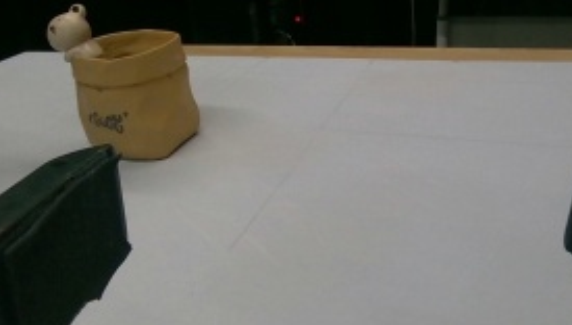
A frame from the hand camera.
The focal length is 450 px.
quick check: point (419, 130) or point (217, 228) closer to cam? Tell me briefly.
The closer one is point (217, 228).
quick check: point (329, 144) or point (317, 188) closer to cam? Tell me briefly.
The closer one is point (317, 188).
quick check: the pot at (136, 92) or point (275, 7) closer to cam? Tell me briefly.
The closer one is the pot at (136, 92).
